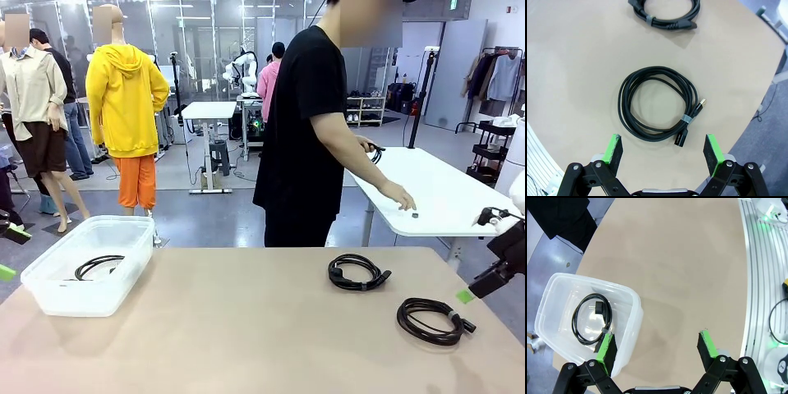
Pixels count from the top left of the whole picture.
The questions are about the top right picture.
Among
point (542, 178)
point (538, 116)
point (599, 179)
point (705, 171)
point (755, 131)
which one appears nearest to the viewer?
point (599, 179)

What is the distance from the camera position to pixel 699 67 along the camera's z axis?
0.269 meters

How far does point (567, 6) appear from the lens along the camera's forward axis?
1.001 feet

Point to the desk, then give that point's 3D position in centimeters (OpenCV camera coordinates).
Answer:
(575, 61), at (-18.3, -8.7, 28.4)

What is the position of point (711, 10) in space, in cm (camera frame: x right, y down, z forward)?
(12.3, -20.8, 27.8)

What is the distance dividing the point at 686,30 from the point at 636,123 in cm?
20.9

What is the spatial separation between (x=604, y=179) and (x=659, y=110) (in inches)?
7.66

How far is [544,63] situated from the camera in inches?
11.49

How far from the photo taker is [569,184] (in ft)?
0.222

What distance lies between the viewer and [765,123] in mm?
1076

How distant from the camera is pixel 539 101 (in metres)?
0.283

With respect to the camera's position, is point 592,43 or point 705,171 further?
point 592,43

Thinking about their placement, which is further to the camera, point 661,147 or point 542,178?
point 542,178

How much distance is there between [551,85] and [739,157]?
1348mm

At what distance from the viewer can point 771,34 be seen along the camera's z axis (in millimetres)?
267

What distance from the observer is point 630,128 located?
249mm

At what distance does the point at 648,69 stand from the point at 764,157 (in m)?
1.420

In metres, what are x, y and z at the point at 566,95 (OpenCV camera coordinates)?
(-0.201, -0.012, 0.279)
